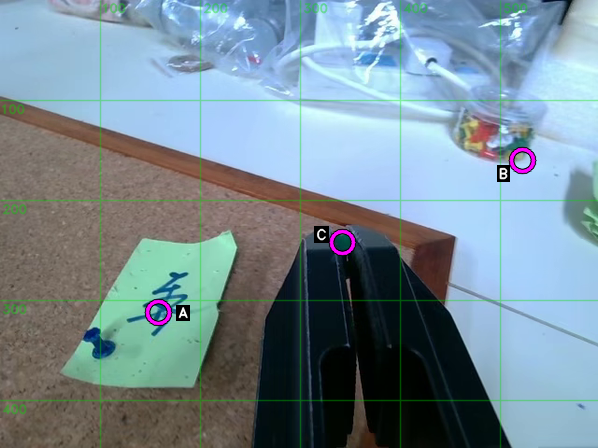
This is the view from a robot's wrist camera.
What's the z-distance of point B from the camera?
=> Roughly 28.3 cm
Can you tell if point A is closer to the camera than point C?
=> No
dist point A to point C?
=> Roughly 9.6 cm
